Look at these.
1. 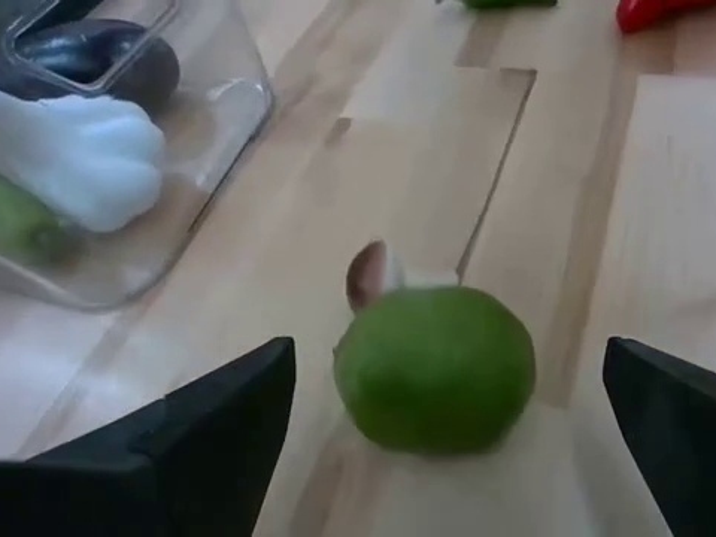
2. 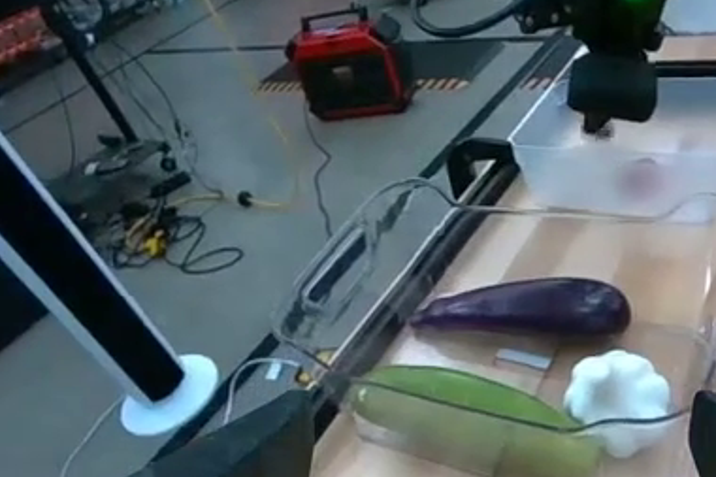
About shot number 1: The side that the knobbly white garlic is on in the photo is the left.
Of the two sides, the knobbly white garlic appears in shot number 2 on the right.
